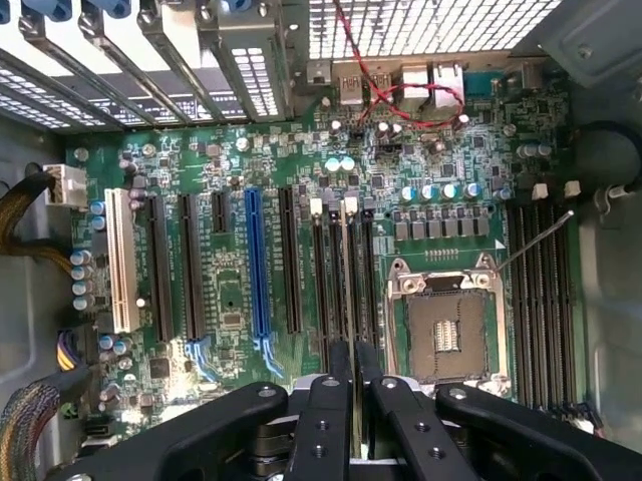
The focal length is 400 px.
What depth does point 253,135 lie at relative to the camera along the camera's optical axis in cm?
25.0

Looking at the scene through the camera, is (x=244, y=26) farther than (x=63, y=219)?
No

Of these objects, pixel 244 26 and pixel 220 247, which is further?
pixel 220 247

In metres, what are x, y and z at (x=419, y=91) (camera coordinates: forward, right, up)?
(0.223, 0.057, 0.087)

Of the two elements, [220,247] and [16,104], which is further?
[220,247]

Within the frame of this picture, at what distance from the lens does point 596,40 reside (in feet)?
0.581

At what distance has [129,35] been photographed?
144mm

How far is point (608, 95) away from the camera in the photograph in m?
0.220

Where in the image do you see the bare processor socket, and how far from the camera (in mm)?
(446, 331), 252 mm

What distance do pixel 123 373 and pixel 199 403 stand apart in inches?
2.02

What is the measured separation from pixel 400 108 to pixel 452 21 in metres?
0.067

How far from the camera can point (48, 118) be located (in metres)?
0.216

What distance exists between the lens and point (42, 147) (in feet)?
0.773

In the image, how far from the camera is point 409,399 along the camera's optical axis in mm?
101

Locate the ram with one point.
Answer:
[353,386]

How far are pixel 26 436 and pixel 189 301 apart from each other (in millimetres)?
98

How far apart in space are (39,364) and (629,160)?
34.7 cm

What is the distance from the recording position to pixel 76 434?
239 mm

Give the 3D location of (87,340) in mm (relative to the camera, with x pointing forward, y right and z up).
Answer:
(235, -140, -57)
